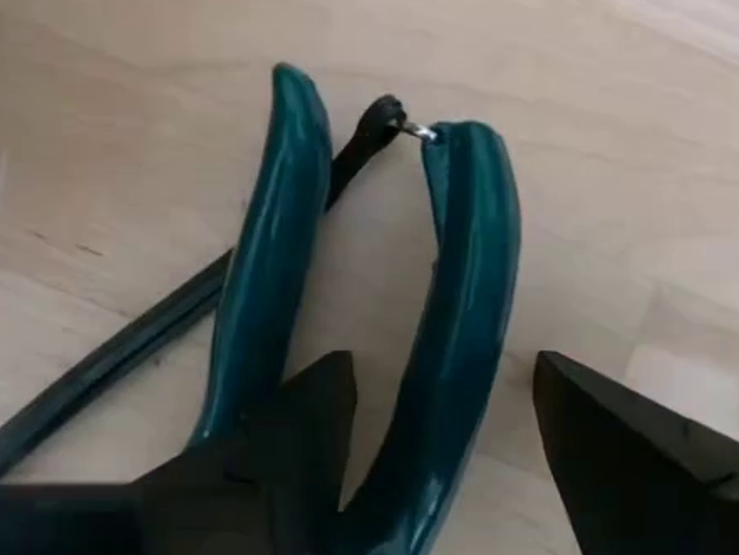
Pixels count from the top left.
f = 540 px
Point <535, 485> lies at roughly 0.108m from the camera.
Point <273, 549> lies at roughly 0.060m from the camera.
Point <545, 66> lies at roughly 0.106m from the camera.
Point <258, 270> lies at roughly 0.088m from the camera.
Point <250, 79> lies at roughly 0.105m from the camera.
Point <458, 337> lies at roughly 0.079m from the camera.
